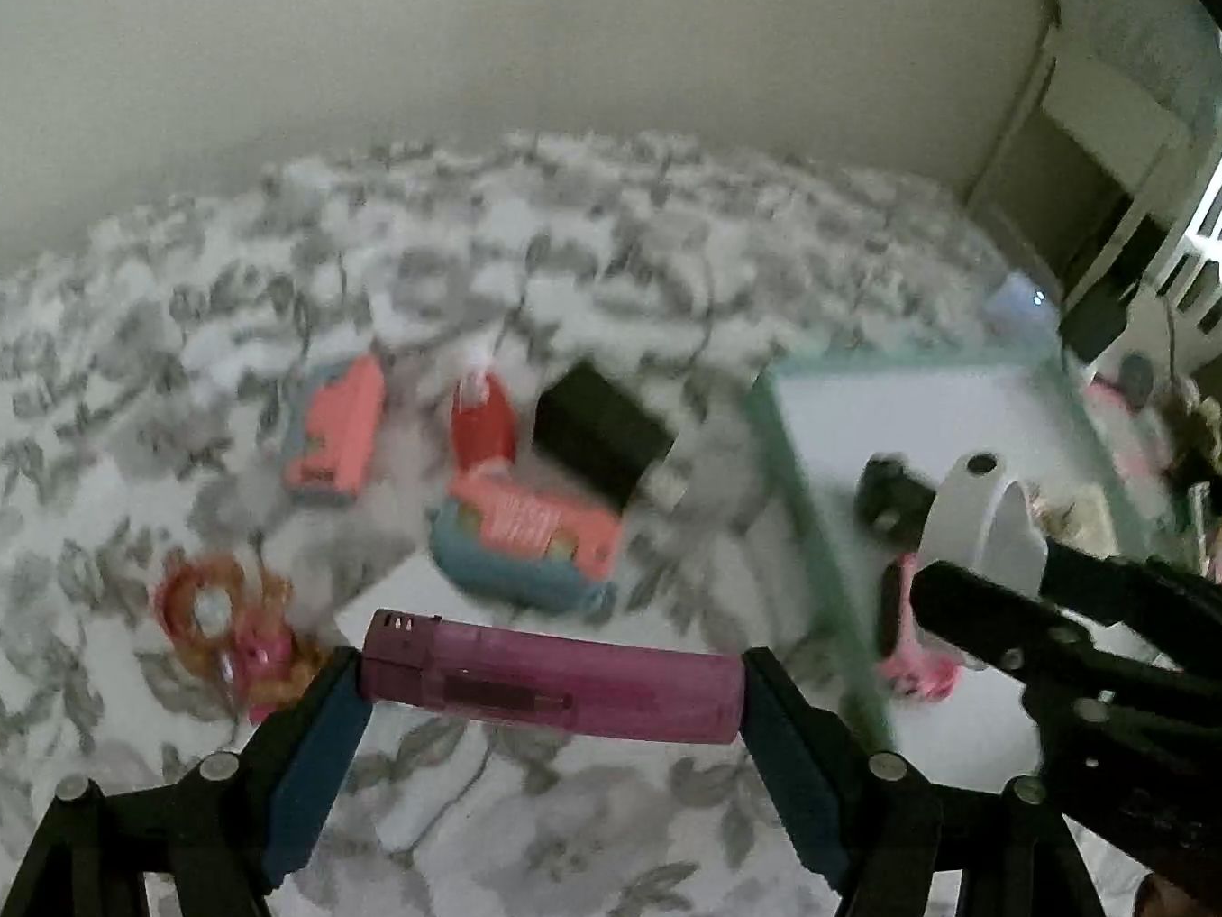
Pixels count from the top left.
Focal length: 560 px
What does the pink lighter near (482, 672) measure across? Report lengths in inches. Leave out the unit.
Answer: 0.7
What is the distance between the camera and the pink lighter near (482, 672)? Report lengths in inches. Leave out the unit.
Answer: 4.1
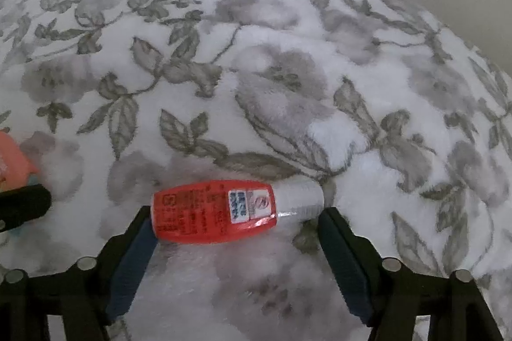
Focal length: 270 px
What does the red glue bottle measure across? Report lengths in inches. Leave out the unit.
Answer: 0.9
What is the distance between the camera and the red glue bottle? Report lengths in inches. Leave out the unit.
Answer: 4.0
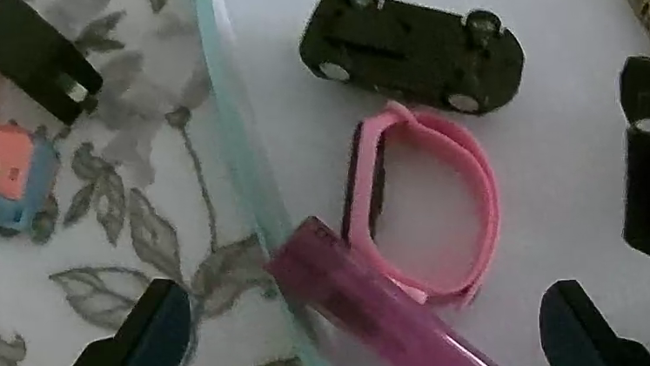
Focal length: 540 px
What is the distance between the camera and the black toy car? Report lengths in inches. Leave out the unit.
Answer: 6.8
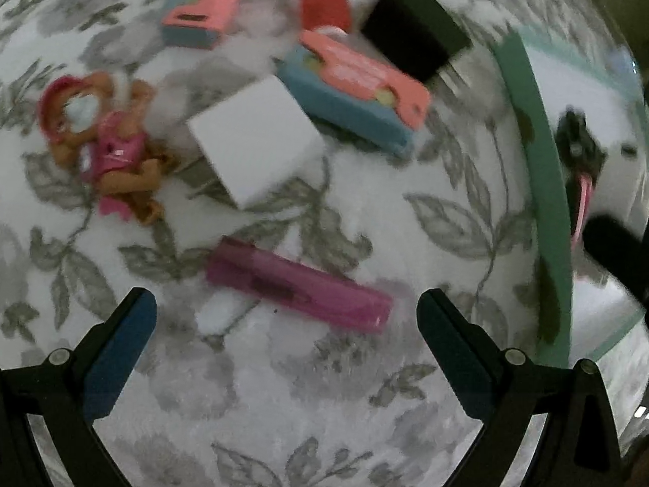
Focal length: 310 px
What is the distance between the camera and the white cube? Report lengths in inches. Leave out the unit.
Answer: 4.6
